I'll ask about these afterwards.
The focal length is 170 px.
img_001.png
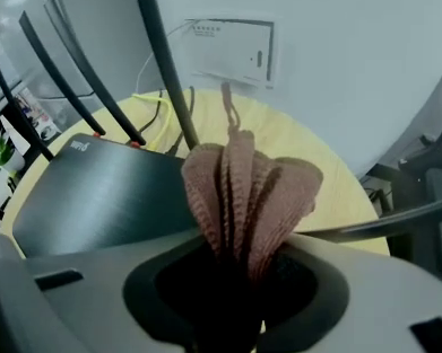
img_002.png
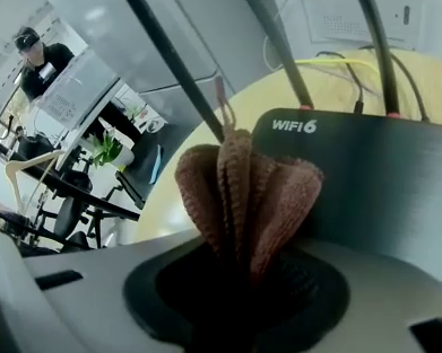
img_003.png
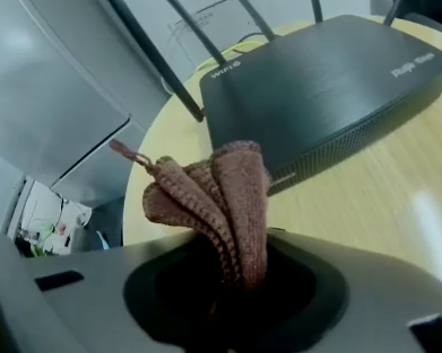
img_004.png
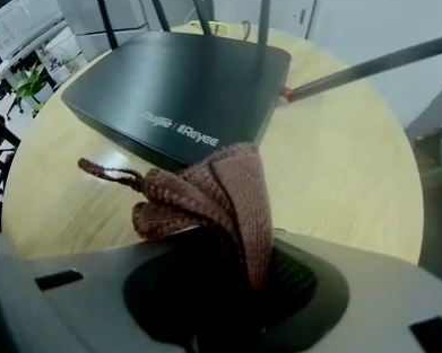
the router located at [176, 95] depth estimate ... 5.4 in
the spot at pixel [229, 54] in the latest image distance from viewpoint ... 5.8 in
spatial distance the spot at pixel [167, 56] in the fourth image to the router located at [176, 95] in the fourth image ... 2.5 in
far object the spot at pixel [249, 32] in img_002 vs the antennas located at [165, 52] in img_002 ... The spot at pixel [249, 32] in img_002
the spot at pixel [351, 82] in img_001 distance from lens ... 13.5 in
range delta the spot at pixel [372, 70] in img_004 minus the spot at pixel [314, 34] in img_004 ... -11.2 in
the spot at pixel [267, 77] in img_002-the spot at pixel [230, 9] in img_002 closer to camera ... The spot at pixel [267, 77] in img_002
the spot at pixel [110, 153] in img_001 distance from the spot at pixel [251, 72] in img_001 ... 17.9 in
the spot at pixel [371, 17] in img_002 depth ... 2.0 in
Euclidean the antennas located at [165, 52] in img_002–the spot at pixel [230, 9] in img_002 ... 21.5 in
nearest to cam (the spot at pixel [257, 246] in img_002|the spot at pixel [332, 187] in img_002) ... The spot at pixel [257, 246] in img_002
